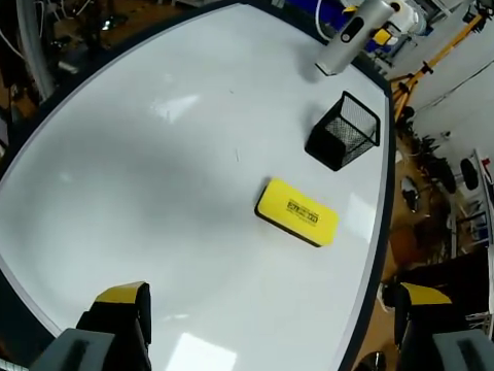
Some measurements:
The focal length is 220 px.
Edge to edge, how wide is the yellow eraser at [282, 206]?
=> 5.2 centimetres.
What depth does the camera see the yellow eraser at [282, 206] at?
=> 26.7 centimetres.
